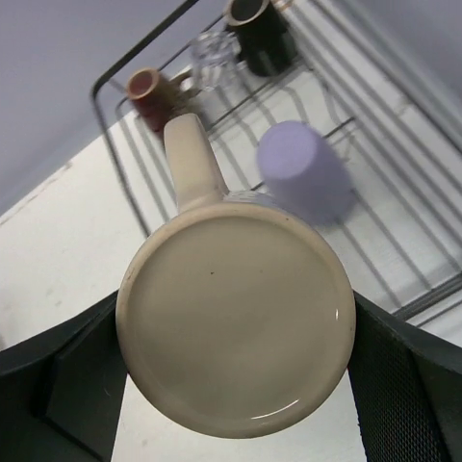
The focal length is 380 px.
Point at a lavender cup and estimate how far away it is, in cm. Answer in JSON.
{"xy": [303, 173], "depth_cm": 29.9}
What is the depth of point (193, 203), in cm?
12.2
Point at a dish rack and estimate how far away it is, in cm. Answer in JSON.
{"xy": [431, 235], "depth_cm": 37.0}
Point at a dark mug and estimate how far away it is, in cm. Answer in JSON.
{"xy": [261, 29], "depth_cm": 40.7}
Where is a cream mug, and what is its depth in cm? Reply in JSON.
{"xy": [237, 312], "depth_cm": 10.5}
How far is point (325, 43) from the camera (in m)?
0.462
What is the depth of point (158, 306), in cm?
10.6
